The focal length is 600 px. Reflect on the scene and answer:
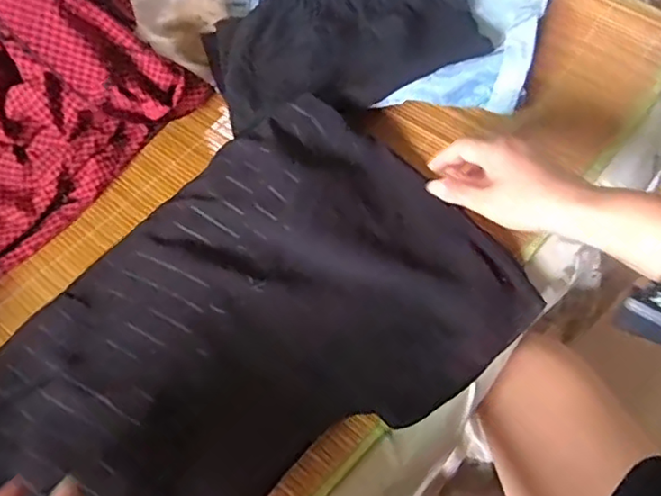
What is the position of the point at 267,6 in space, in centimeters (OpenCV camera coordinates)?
(-6.4, -24.6, 60.8)

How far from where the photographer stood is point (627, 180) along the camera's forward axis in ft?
1.895

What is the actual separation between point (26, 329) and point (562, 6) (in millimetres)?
620

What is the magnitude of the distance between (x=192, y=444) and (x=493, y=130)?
402 millimetres

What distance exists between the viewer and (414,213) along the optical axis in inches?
20.96

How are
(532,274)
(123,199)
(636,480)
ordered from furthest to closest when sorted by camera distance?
(123,199), (532,274), (636,480)

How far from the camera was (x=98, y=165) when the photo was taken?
587 mm

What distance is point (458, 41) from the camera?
22.52 inches

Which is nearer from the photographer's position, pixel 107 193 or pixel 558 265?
pixel 558 265

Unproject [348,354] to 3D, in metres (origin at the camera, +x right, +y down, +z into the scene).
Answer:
(0.015, 0.085, 0.478)

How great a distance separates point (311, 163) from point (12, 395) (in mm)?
306

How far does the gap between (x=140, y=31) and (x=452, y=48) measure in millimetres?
301

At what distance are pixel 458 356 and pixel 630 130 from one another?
0.314 m

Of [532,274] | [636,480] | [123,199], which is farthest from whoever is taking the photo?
[123,199]

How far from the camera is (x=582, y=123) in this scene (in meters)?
0.595

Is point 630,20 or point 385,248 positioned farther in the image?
point 630,20

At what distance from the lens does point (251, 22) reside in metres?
0.604

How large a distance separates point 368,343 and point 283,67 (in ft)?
0.943

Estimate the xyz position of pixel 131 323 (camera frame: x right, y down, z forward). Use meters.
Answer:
(-0.162, 0.062, 0.495)

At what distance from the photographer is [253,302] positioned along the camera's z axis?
1.628 feet

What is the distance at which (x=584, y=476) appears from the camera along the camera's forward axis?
18.68 inches

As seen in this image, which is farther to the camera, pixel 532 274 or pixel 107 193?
pixel 107 193

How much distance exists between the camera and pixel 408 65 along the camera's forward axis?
0.579 metres
